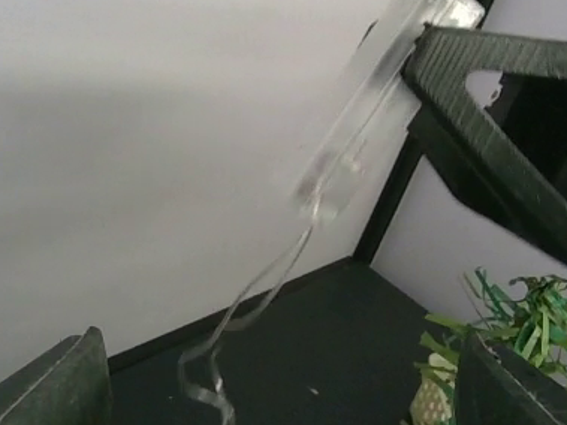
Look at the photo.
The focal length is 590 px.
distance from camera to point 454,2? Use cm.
16

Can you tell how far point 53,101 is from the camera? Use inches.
17

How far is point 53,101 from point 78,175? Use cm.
8

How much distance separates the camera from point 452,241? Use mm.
979

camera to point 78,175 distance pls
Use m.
0.50

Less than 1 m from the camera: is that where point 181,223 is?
Yes.

